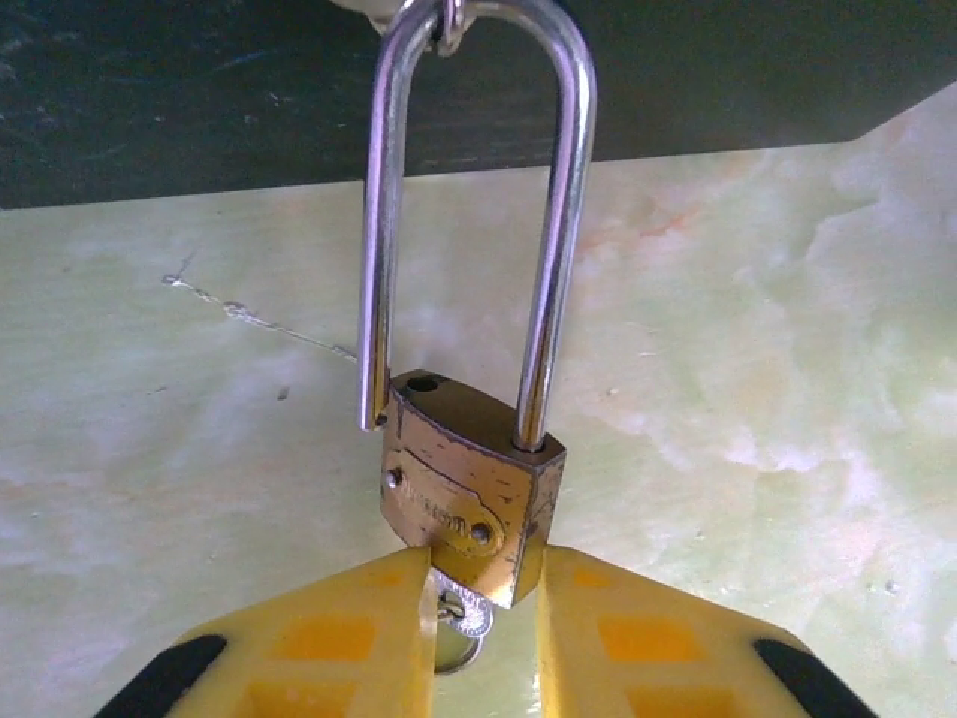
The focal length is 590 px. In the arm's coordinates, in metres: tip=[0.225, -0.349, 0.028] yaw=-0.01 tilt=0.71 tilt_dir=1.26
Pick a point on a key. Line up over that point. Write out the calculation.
Key: pixel (470, 614)
Going straight down, the gripper lands at: (485, 542)
Gap right in the image ≈ -0.002 m
Gap up in the image ≈ -0.012 m
Image right, in the arm's axes = (cos(yaw), sin(yaw)) = (cos(-0.01), sin(-0.01)) = (1.000, -0.010)
Image up, in the arm's axes = (-sin(yaw), cos(yaw)) = (0.010, 1.000)
Move = gap right · image right + gap up · image up = -0.002 · (1.000, -0.010) + (-0.012) · (0.010, 1.000) = (-0.002, -0.012) m
New position = tip + move = (0.225, -0.349) + (-0.002, -0.012) = (0.223, -0.361) m
Length of the move = √((-0.002)² + (-0.012)²) = 0.012 m
Lined up already (within 0.02 m)? 0.012 < 0.02, so yes
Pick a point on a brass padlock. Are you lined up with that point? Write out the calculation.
Brass padlock: pixel (464, 501)
Going straight down, the gripper lands at: (485, 542)
Gap right in the image ≈ -0.006 m
Gap up in the image ≈ 0.007 m
Image right, in the arm's axes = (cos(yaw), sin(yaw)) = (cos(-0.01), sin(-0.01)) = (1.000, -0.010)
Image up, in the arm's axes = (-sin(yaw), cos(yaw)) = (0.010, 1.000)
Move = gap right · image right + gap up · image up = -0.006 · (1.000, -0.010) + 0.007 · (0.010, 1.000) = (-0.006, 0.007) m
New position = tip + move = (0.225, -0.349) + (-0.006, 0.007) = (0.219, -0.342) m
Length of the move = √((-0.006)² + 0.007²) = 0.009 m
Lined up (within 0.02 m)? 0.009 < 0.02, so yes
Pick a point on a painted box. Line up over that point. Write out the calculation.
Painted box: pixel (225, 105)
Going straight down, the gripper lands at: (485, 542)
Gap right in the image ≈ -0.042 m
Gap up in the image ≈ 0.061 m
Image right, in the arm's axes = (cos(yaw), sin(yaw)) = (cos(-0.01), sin(-0.01)) = (1.000, -0.010)
Image up, in the arm's axes = (-sin(yaw), cos(yaw)) = (0.010, 1.000)
Move = gap right · image right + gap up · image up = -0.042 · (1.000, -0.010) + 0.061 · (0.010, 1.000) = (-0.041, 0.061) m
New position = tip + move = (0.225, -0.349) + (-0.041, 0.061) = (0.184, -0.288) m
Length of the move = √((-0.041)² + 0.061²) = 0.073 m
Lined up already (within 0.02 m)? 0.073 ≥ 0.02, so no
